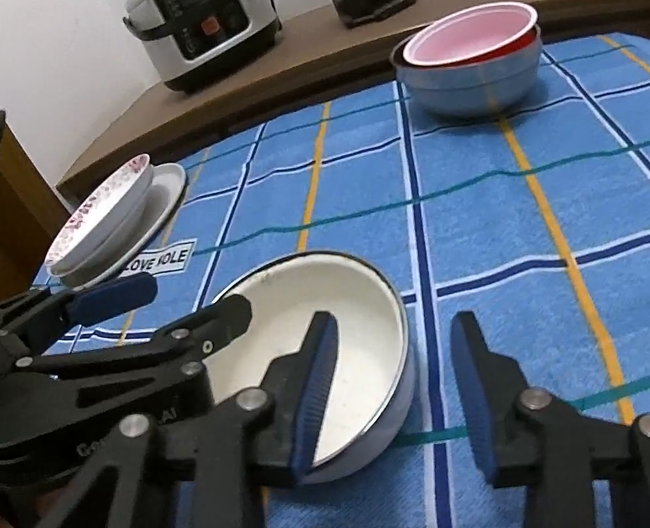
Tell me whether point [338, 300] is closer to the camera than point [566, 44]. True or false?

true

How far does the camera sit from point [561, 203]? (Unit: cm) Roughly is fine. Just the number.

20

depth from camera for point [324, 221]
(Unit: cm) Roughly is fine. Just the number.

28

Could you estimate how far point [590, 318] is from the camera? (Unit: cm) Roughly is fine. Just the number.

15

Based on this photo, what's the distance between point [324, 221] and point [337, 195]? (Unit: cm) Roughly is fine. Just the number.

3

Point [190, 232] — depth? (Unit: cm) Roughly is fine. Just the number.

35

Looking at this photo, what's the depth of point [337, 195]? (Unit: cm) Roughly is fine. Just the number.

29

